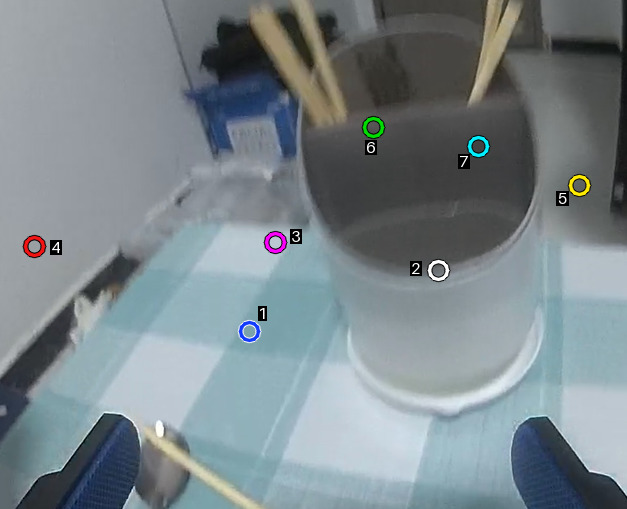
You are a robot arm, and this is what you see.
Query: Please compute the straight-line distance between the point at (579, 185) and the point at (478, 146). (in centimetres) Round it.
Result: 109 cm
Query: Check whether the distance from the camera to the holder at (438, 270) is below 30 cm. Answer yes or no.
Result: Yes
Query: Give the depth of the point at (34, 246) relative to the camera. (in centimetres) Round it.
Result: 98 cm.
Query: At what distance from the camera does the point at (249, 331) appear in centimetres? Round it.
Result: It's 34 cm away.
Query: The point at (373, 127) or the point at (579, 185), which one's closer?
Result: The point at (373, 127) is nearer.
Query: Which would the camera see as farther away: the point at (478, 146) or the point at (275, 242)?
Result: I think the point at (275, 242).
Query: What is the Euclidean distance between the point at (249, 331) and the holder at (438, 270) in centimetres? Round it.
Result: That's roughly 18 cm.
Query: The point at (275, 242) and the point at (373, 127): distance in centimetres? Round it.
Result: The distance is about 21 cm.
